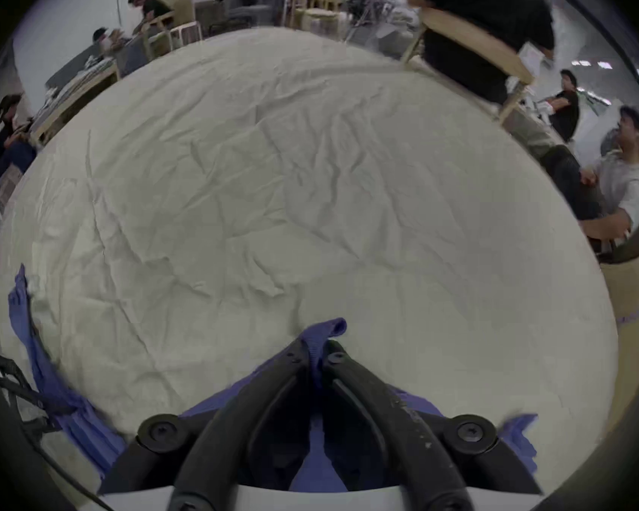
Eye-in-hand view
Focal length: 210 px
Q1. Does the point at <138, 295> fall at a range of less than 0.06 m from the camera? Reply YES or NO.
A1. NO.

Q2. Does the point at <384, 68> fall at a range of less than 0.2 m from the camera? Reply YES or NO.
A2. NO.

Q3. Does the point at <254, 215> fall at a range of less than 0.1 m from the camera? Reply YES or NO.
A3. NO.

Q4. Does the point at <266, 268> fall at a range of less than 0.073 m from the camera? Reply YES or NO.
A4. NO.

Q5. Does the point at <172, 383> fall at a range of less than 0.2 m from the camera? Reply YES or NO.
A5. YES.

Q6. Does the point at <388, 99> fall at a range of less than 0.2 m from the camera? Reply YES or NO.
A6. NO.

